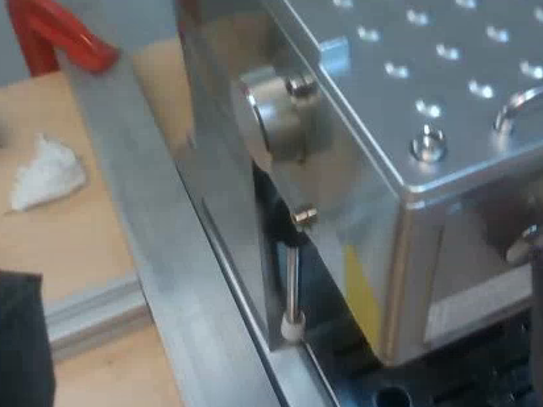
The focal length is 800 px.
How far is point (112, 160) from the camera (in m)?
0.591
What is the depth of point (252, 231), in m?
0.446
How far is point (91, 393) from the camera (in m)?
0.526
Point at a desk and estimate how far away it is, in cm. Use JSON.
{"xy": [17, 237], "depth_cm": 60.9}
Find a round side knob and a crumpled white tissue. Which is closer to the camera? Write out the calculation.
Round side knob: at (274, 112), depth ≈ 28.5 cm
Crumpled white tissue: at (46, 171), depth ≈ 61.6 cm
Compare the depths: 28.5 < 61.6
Answer: round side knob
